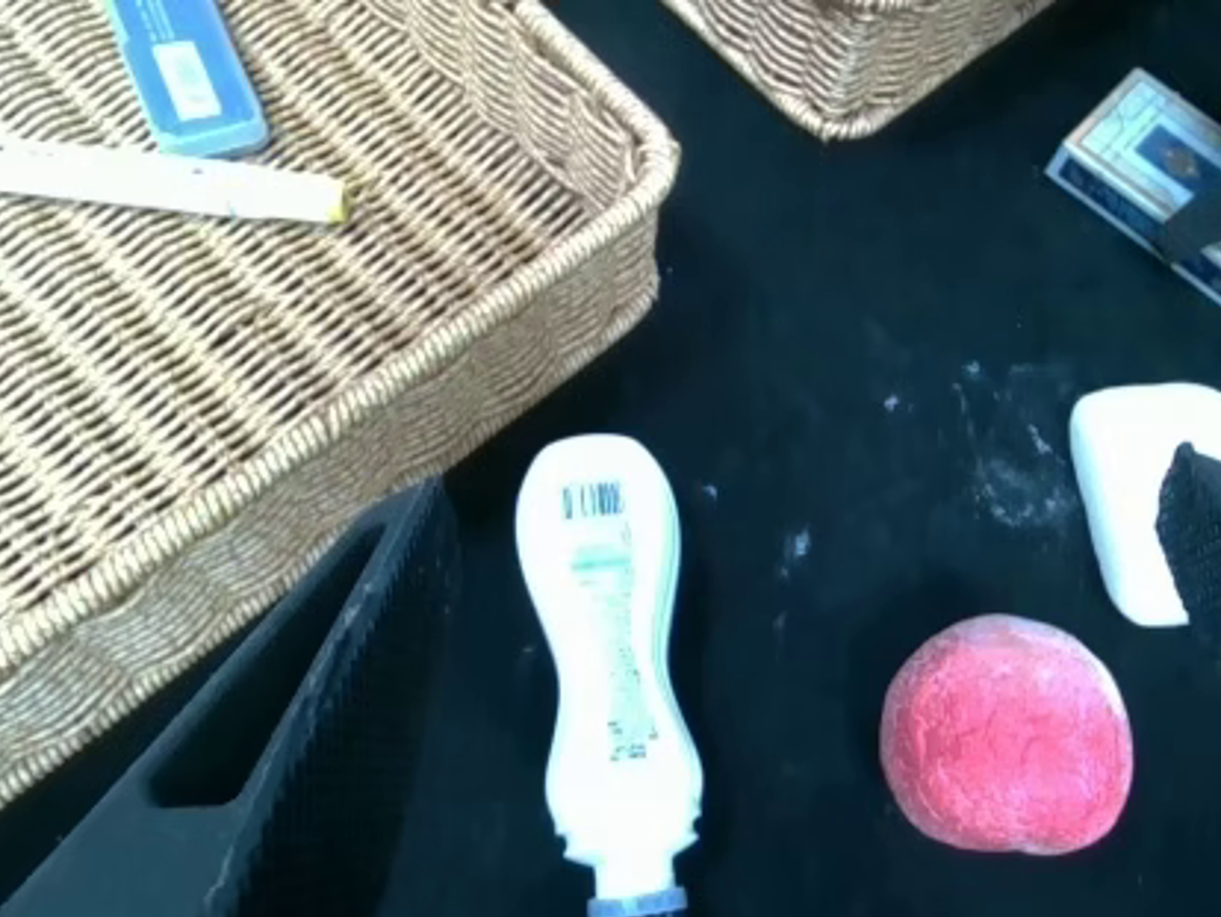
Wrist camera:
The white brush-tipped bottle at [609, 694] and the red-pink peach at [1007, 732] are eleven centimetres apart.
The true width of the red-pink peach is seven centimetres.
